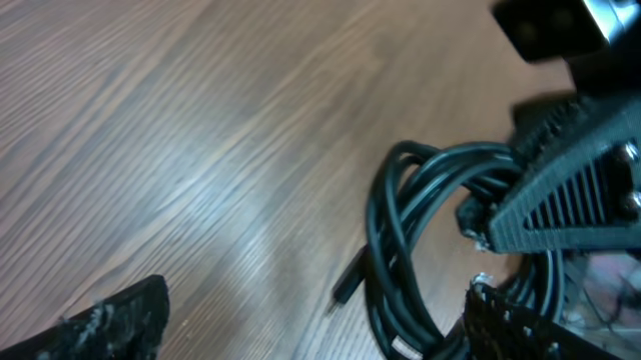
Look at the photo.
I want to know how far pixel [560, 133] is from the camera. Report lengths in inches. 5.5 inches
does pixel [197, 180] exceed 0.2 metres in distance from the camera Yes
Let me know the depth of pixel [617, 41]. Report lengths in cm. 13.7 centimetres
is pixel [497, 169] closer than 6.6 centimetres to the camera No
